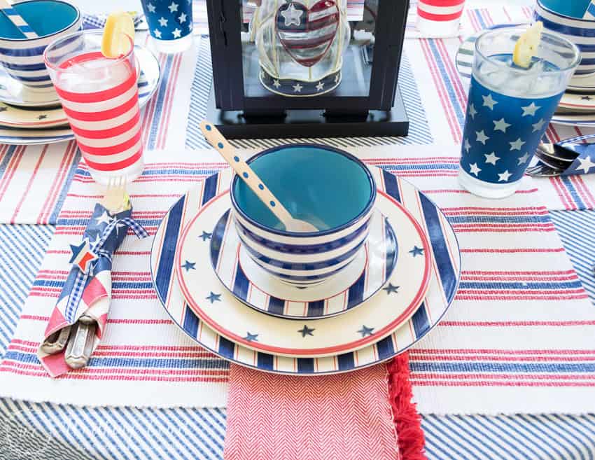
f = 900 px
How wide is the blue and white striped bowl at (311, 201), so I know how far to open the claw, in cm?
Around 11.9 cm.
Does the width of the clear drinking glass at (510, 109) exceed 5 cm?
Yes.
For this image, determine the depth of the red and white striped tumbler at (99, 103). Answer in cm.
Around 84.5 cm.
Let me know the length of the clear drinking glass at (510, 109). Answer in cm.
Around 16.3 cm.
